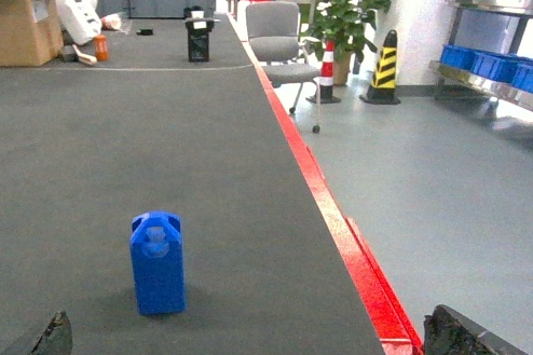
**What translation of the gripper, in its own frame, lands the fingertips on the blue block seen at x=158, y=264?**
Left: 5.5 cm, down: 15.0 cm, forward: 24.1 cm

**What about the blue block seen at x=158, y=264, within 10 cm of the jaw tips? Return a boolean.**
False

